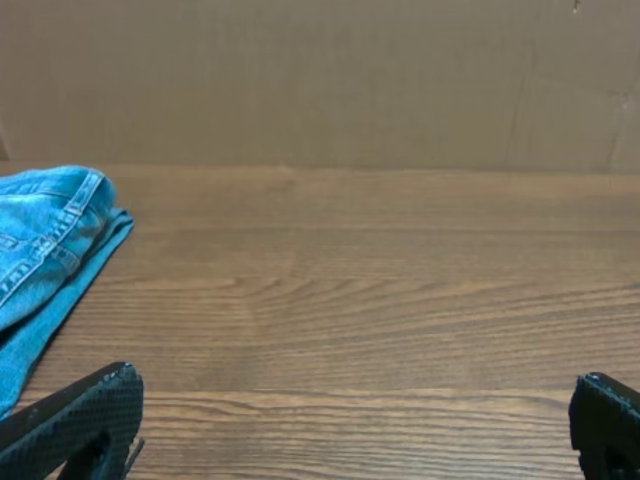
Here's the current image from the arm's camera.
Counting only the direction the gripper points, the denim located at (17, 235) is ahead of the jaw tips by twenty-four centimetres.
The separation between the fingertips and the waistband located at (80, 184) measures thirty-eight centimetres.
In this image, the denim located at (17, 235) sits on the gripper's left.
